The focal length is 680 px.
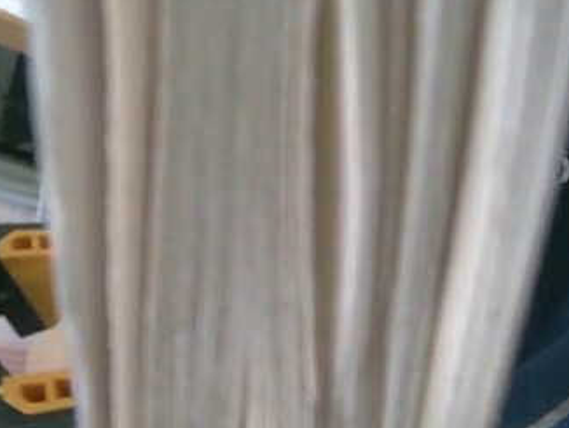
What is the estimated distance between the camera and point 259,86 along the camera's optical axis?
0.176 feet

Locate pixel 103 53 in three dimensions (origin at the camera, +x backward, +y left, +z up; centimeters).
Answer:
(-5.2, 1.3, 1.2)

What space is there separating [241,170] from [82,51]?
0.048 ft

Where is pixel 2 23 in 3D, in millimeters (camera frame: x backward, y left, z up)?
(-711, 290, 194)

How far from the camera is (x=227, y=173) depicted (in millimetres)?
54

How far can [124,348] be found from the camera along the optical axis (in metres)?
0.054

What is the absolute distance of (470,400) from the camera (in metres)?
0.056

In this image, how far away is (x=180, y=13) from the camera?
0.052 m

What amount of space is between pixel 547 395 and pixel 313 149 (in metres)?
0.213

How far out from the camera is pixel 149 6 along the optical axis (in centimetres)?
5.1

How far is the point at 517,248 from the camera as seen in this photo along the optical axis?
0.182 ft

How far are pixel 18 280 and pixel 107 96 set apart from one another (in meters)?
0.282

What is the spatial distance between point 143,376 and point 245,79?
0.081ft

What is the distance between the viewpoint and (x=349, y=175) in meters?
0.054

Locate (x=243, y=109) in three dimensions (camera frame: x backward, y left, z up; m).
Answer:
(-0.053, 0.003, 0.008)

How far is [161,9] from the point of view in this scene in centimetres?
5.2

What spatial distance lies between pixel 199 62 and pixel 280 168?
0.010m

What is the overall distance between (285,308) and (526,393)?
0.681 ft
